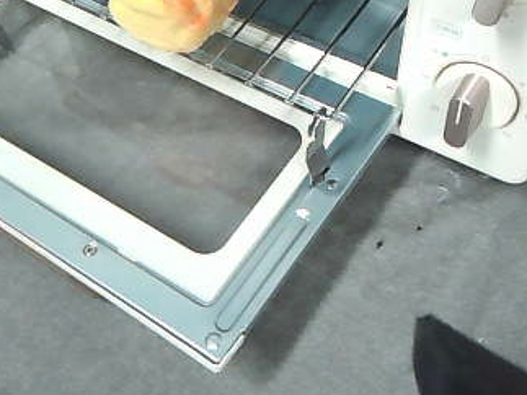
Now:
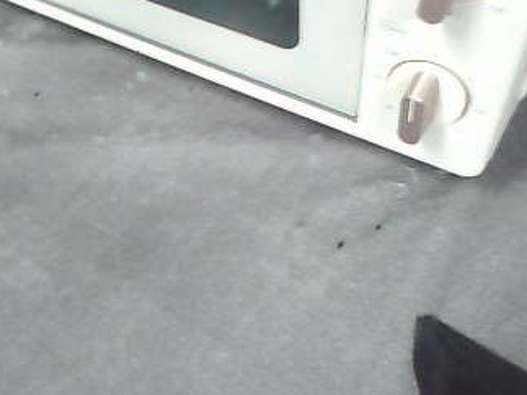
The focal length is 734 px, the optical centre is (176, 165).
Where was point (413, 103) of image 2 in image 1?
[461, 105]
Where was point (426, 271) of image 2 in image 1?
[466, 277]
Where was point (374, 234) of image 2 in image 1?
[414, 237]
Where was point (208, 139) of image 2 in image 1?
[248, 132]
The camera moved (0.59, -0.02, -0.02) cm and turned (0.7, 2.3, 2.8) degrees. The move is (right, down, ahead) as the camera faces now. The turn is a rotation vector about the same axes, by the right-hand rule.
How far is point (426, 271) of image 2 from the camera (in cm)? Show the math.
Same point in image 1: (466, 277)
Lens distortion: small
With the camera's turn undone = (466, 277) rotated by (-0.7, -2.3, -2.8) degrees = (438, 271)
Parallax in x = 438 − 426 = 12 px
Pixels from centre = 438 − 176 = 262 px
Depth = (focal length × move right − pixels from centre × move ahead) / parallax = (734 × 0.59 − 262 × (-0.02)) / 12 = (433.06 − (-5.24)) / 12 = 438.3 / 12 = 36.5 cm
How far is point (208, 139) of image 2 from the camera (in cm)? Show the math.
Same point in image 1: (248, 132)
Lens distortion: small
With the camera's turn undone = (248, 132) rotated by (-0.7, -2.3, -2.8) degrees = (217, 138)
Parallax in x = 217 − 208 = 9 px, too small to triangulate
Depth ≈ 43.2 cm
